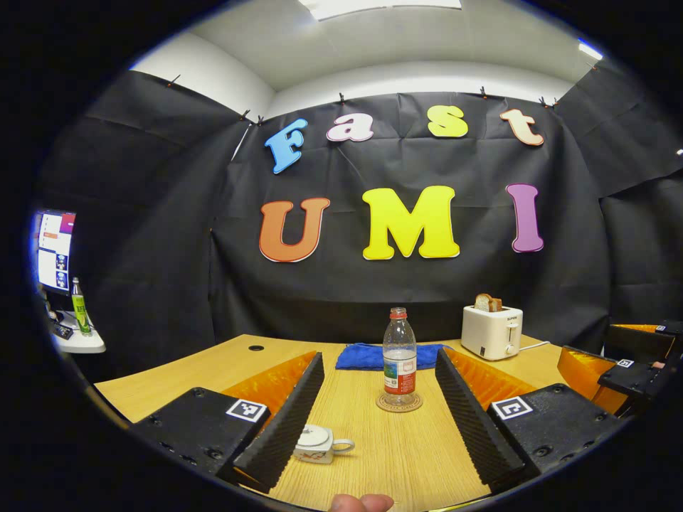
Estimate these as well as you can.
- range to the surface at (548, 155) (millimetres): 501
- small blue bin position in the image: not found
- camera-to-pale wooden table at pixel (228, 367) distance (millimetres): 465
